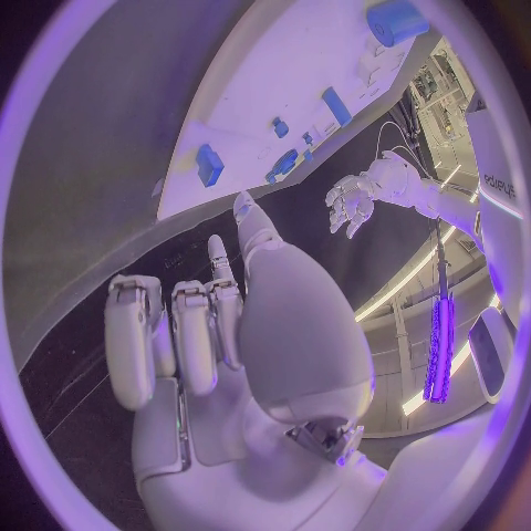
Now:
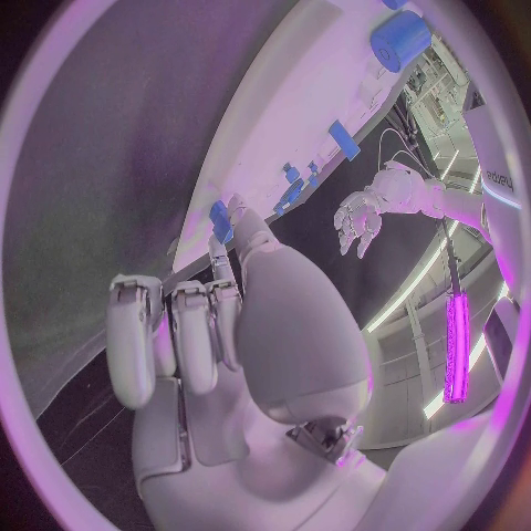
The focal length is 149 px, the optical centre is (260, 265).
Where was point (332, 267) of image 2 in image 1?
[322, 251]
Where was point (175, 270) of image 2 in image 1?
[159, 218]
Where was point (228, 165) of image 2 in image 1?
[214, 102]
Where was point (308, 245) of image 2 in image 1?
[299, 226]
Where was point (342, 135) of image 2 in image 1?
[336, 103]
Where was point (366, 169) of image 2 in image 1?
[365, 159]
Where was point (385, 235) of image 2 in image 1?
[378, 228]
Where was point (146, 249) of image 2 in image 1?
[130, 185]
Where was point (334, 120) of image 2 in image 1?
[328, 86]
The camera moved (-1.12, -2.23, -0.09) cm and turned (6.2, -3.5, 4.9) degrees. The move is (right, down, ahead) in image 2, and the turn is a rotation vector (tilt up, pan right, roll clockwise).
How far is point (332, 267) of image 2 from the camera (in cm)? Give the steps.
In image 1: (322, 251)
Lens distortion: small
Corrected for the turn = (322, 251) rotated by (-6.2, 3.5, -4.9) degrees = (332, 261)
Shift in y = 261 − 267 = -6 px, too small to triangulate
Estimated depth ≈ 114.3 cm
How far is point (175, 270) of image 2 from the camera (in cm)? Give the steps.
In image 1: (159, 218)
Lens distortion: too large to triangulate
Estimated depth ≈ 16.8 cm
